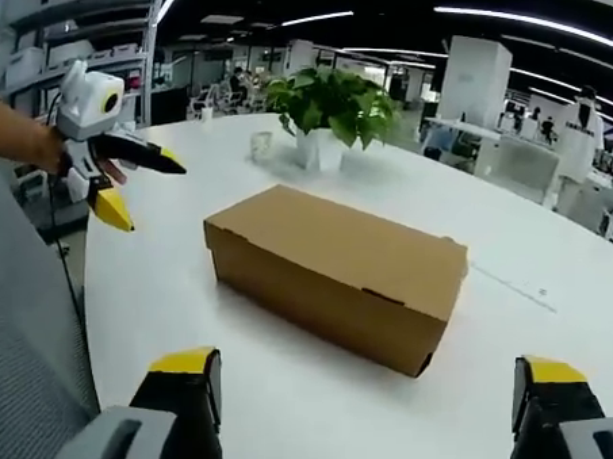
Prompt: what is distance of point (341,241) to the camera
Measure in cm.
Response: 31.5cm, roughly.

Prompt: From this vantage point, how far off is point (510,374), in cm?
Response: The depth is 23.8cm.

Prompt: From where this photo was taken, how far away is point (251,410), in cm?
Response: It's about 22.3cm away.

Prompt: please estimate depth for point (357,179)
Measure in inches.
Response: 30.4in, roughly.

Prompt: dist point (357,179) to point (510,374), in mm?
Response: Looks like 626mm.

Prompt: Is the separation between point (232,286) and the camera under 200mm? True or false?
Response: false

